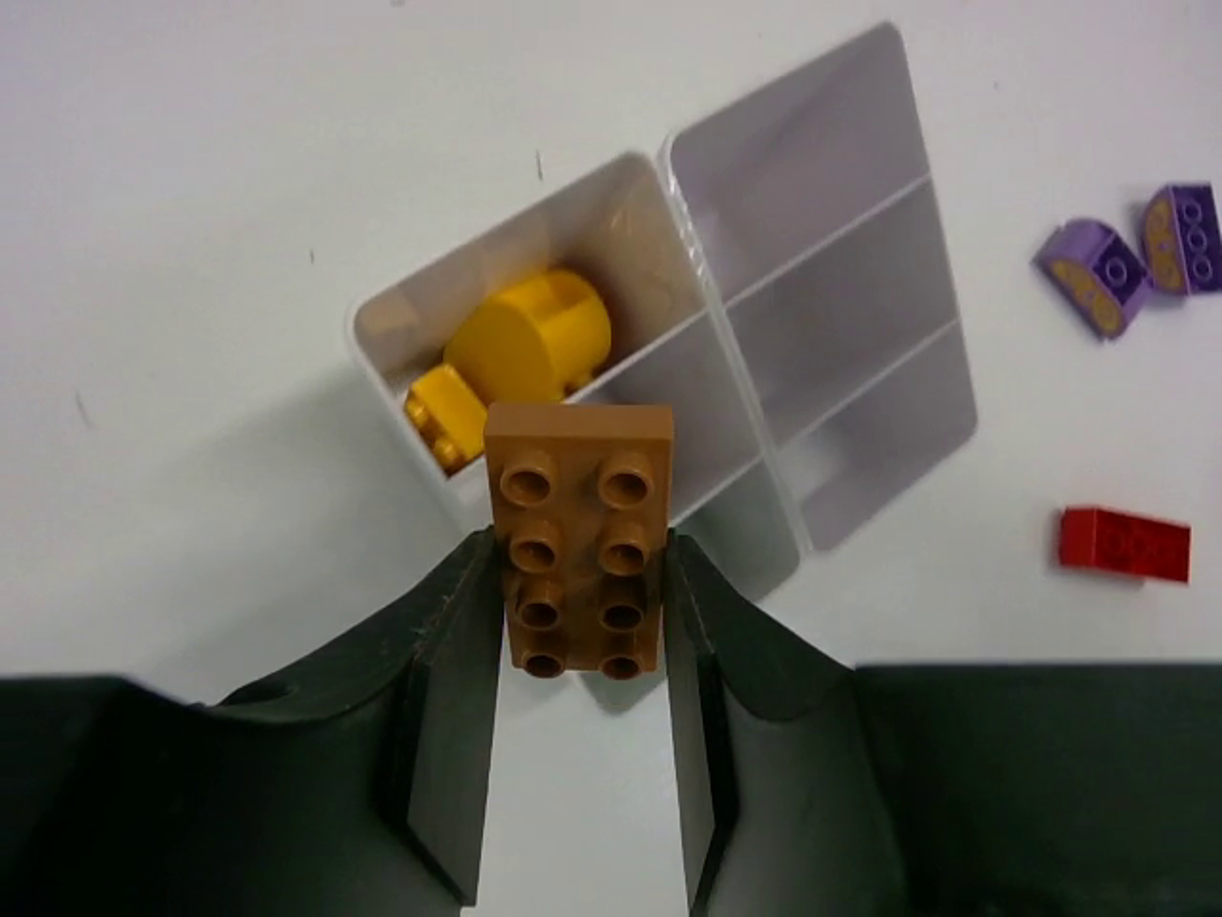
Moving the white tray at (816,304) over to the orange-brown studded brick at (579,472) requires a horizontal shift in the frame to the left.
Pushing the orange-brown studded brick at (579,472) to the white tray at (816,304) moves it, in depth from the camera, farther
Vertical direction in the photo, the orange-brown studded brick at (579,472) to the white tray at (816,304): up.
